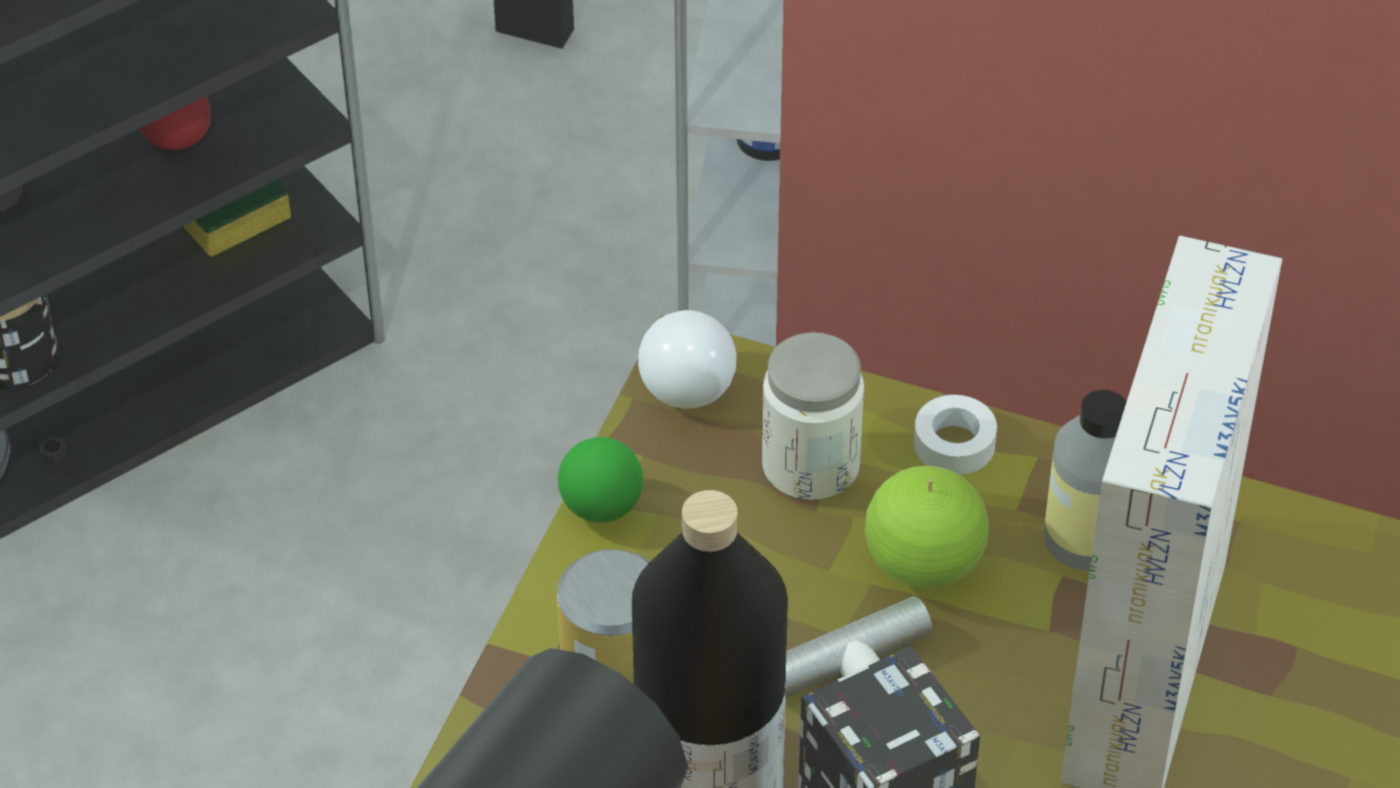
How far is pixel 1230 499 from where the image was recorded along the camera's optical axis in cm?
201.7

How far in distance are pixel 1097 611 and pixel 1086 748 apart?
0.134 metres

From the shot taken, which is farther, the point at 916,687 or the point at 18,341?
the point at 18,341

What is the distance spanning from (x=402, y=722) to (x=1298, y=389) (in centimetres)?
105.1

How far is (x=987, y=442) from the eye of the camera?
2207 millimetres

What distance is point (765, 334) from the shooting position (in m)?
3.525

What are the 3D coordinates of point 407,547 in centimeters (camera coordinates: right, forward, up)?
(-29.7, 334.7, -15.6)

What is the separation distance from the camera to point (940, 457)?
2.204 meters

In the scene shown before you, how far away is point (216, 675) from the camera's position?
3.240m

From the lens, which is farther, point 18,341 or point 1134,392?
point 18,341

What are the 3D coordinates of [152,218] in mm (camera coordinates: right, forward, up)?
(-535, 3217, 171)

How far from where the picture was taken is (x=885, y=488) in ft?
6.968

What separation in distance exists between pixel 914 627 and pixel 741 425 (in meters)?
0.219

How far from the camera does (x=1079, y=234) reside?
250.7 centimetres

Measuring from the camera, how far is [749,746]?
6.195 feet

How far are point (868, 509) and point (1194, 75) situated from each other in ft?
1.458

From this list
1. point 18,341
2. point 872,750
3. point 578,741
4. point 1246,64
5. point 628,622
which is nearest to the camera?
point 578,741

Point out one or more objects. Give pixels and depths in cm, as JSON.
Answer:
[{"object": "jar", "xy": [812, 416], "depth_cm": 213.4}]
